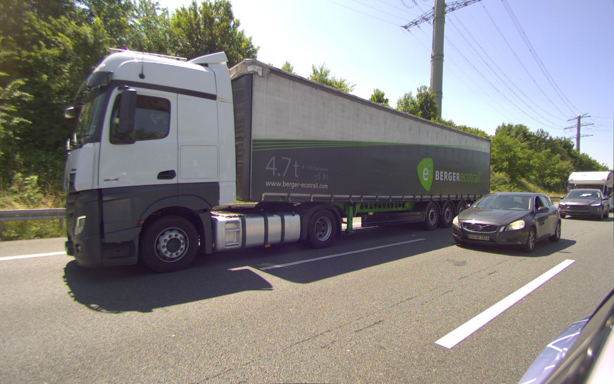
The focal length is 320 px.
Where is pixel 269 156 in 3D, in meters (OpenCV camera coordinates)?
(-0.71, -0.64, 6.75)

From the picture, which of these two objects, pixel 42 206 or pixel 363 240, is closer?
pixel 363 240

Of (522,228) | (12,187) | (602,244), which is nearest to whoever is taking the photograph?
(522,228)

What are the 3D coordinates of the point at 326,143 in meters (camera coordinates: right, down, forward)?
(0.57, -1.06, 7.89)

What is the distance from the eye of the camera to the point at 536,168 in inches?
2371

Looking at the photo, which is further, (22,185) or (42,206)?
(22,185)

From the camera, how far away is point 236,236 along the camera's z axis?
6489 mm

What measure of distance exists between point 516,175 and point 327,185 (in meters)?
53.7

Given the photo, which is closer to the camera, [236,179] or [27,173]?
[236,179]

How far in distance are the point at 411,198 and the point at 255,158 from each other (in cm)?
617

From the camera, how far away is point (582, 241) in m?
9.24

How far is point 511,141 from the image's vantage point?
50407 mm

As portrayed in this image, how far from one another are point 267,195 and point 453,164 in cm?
914

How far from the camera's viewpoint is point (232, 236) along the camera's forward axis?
6.24 metres

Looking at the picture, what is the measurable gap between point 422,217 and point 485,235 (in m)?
3.31

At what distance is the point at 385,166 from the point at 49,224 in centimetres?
1061

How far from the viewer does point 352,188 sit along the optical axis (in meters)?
8.52

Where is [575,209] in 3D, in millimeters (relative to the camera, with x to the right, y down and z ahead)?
(14797, 1116, 17249)

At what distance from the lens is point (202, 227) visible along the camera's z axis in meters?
6.53

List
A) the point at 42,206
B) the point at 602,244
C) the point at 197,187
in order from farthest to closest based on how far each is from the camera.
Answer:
the point at 42,206
the point at 602,244
the point at 197,187

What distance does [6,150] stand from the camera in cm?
1242

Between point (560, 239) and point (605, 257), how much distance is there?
262 centimetres

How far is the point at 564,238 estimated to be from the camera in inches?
387
